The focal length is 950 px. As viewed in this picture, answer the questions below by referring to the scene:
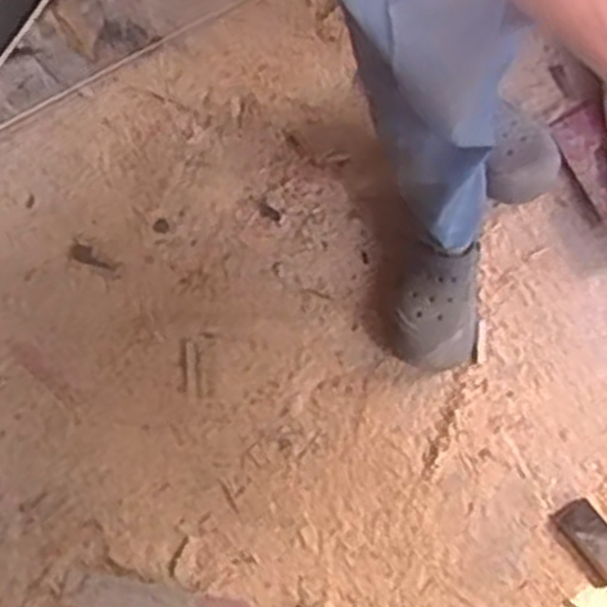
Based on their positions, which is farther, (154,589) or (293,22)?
(293,22)

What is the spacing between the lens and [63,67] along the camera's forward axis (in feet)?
4.930

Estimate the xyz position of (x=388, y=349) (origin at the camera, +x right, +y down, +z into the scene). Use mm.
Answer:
(123, 67, 1392)

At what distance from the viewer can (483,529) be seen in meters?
1.322

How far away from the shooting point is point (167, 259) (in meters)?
1.450

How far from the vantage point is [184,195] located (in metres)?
1.470

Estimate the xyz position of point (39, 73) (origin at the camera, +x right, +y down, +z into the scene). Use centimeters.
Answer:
(-42.4, -36.8, 150.1)

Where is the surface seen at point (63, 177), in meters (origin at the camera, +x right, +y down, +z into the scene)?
(-0.382, -0.200, 1.500)

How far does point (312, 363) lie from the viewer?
140.0cm

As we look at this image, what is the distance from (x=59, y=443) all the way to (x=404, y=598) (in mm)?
536

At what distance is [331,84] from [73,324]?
54.7 cm

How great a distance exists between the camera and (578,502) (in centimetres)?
130.7

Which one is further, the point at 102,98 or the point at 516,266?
the point at 102,98

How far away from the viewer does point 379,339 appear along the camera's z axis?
1.398 metres

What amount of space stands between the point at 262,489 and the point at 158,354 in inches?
9.78

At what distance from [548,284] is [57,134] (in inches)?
31.75

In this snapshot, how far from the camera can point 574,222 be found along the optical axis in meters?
1.376

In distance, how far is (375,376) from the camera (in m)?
1.390

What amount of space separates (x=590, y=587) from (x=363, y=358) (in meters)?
0.429

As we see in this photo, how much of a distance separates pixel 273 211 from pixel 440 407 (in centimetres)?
38.6

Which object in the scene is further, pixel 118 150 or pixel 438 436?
pixel 118 150
